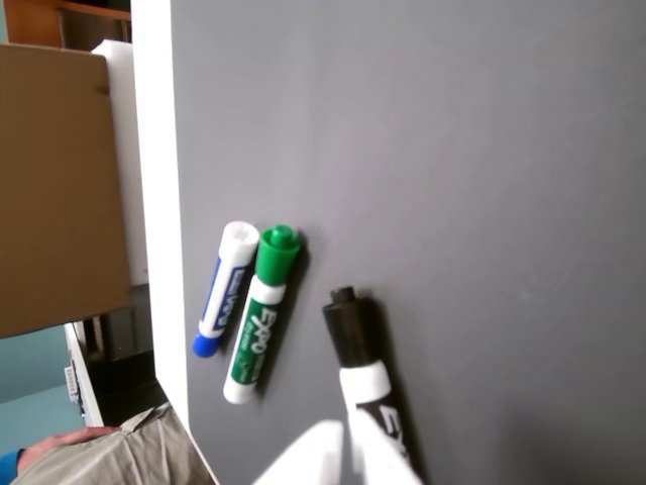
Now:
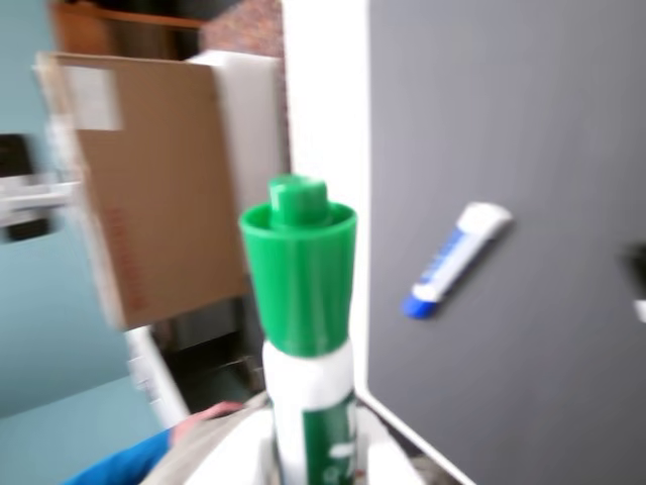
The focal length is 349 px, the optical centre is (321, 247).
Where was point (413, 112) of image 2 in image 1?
[196, 109]
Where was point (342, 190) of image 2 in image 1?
[165, 198]
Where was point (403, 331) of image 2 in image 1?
[208, 369]
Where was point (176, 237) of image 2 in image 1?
[38, 240]
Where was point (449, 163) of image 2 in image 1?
[221, 172]
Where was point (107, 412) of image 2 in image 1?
[34, 423]
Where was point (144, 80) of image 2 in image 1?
[9, 65]
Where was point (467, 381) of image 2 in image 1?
[249, 437]
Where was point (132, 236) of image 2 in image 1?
out of view
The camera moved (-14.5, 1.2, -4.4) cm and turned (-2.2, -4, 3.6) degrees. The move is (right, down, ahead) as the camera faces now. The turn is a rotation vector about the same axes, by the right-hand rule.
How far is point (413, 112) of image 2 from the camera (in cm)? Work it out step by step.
In image 1: (196, 109)
Lens distortion: small
With the camera's turn undone = (196, 109) rotated by (2.2, 4, -3.6) degrees = (212, 104)
Disparity in x = 212 - 413 = -201 px
Pixels from centre = 212 - 321 = -109 px
Depth = (focal length · move right - pixels from centre · move ahead) / disparity = (349 · (-14.5) - (-109) · (-4.4)) / (-201) = (-5060.5 - 479.6) / (-201) = -5540.1 / (-201) = 27.6 cm
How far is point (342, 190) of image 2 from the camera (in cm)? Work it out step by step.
In image 1: (165, 198)
Lens distortion: small
With the camera's turn undone = (165, 198) rotated by (2.2, 4, -3.6) degrees = (190, 195)
Disparity in x = 190 - 342 = -152 px
Pixels from centre = 190 - 321 = -131 px
Depth = (focal length · move right - pixels from centre · move ahead) / disparity = (349 · (-14.5) - (-131) · (-4.4)) / (-152) = (-5060.5 - 576.4) / (-152) = -5636.9 / (-152) = 37.1 cm
